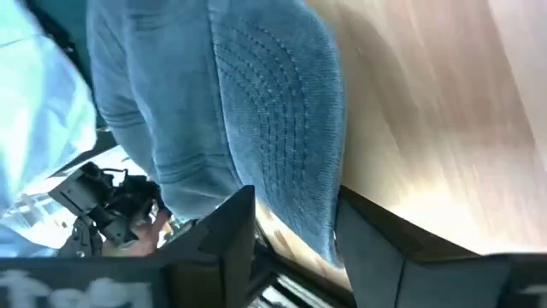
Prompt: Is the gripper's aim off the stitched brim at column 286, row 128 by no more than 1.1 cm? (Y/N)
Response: N

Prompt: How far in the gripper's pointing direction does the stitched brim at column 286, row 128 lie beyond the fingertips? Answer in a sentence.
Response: Counting only the direction the gripper points, the stitched brim at column 286, row 128 is ahead of the jaw tips by 1.3 cm.

